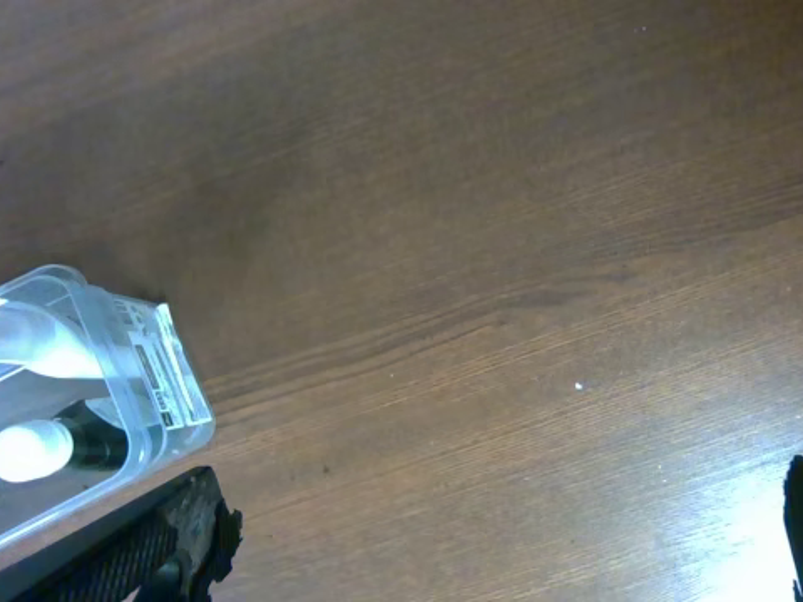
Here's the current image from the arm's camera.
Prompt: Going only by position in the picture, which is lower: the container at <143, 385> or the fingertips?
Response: The fingertips are lower in the picture.

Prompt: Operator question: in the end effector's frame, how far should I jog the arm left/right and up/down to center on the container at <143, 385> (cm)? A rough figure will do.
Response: You'd move 21 centimetres left and 11 centimetres down.

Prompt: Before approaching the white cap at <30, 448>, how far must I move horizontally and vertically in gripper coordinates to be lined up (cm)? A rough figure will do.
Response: It's 24 centimetres left and 12 centimetres down.

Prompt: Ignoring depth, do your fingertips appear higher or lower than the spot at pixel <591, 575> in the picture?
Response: In the picture, the fingertips appear higher than the spot at pixel <591, 575>.

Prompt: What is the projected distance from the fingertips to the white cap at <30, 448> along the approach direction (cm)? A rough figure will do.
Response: Around 15 centimetres forward.

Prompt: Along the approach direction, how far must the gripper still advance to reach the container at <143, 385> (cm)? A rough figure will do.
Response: Close to 20 centimetres.

